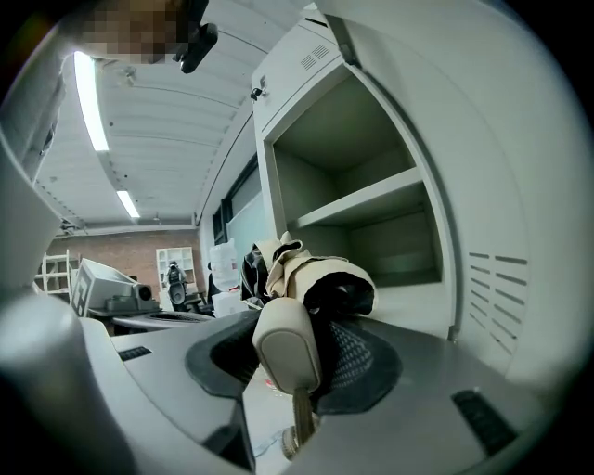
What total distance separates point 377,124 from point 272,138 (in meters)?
0.27

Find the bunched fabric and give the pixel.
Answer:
[316, 274]

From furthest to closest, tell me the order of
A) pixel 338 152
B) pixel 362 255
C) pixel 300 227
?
pixel 362 255 > pixel 338 152 > pixel 300 227

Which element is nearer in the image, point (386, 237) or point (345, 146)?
point (345, 146)

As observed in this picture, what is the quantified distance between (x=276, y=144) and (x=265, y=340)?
0.37 m

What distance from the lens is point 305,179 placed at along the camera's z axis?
0.37 metres

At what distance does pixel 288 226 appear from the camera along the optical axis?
0.29 metres

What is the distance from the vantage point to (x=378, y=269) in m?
0.47

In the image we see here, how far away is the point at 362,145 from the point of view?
34.4 cm

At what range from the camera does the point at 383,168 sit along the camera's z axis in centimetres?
43.1

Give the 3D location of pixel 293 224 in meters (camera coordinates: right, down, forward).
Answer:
(-0.004, -0.031, 0.289)

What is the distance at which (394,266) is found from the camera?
426 millimetres

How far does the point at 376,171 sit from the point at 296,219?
1.322ft

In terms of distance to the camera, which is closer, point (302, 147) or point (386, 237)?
point (302, 147)

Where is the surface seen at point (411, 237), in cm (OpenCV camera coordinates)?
(38.2, -0.6, 38.6)

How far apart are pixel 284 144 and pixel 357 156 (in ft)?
0.82

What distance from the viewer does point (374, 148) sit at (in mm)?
362

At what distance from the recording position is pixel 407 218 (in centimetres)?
39.1
